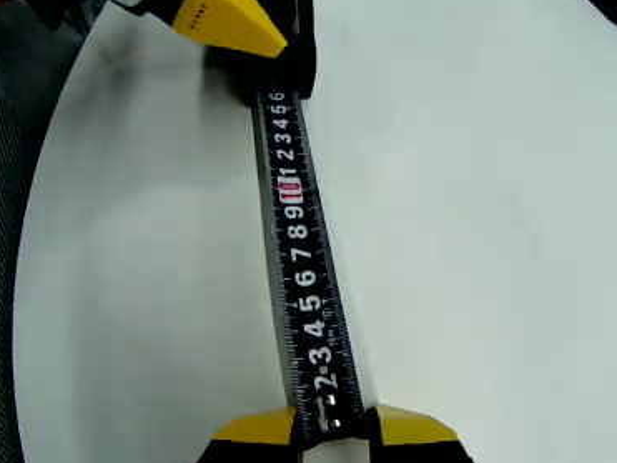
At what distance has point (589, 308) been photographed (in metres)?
0.128

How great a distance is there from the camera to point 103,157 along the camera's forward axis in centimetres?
17.7

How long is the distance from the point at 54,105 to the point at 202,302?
227 millimetres

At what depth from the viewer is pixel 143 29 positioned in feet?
0.763

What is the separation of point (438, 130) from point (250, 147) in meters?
0.097

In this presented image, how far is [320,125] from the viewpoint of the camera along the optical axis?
17.5cm

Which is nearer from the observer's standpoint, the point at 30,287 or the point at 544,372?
the point at 544,372

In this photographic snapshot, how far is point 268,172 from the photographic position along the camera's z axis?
5.87 inches

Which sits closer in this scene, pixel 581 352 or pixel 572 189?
pixel 581 352

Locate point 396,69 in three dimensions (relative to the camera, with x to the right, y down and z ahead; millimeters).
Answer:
(52, -98, 192)

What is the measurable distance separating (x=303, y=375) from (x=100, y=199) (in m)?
0.139

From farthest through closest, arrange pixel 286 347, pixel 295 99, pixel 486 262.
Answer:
pixel 295 99 → pixel 486 262 → pixel 286 347

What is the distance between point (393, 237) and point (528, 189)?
0.263ft

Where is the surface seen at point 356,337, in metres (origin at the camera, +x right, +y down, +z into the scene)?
(0.019, 0.041, 0.132)

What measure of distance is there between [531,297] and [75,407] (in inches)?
8.47

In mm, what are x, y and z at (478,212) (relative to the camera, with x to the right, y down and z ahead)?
(79, -9, 151)

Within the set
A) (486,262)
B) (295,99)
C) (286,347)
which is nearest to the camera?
(286,347)

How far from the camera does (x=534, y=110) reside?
0.582ft

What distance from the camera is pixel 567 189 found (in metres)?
0.155

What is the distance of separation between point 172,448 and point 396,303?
0.111 metres

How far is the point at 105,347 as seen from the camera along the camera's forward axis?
0.134 meters

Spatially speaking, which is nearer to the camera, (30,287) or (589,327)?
(589,327)

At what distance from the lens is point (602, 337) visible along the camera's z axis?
0.121 m
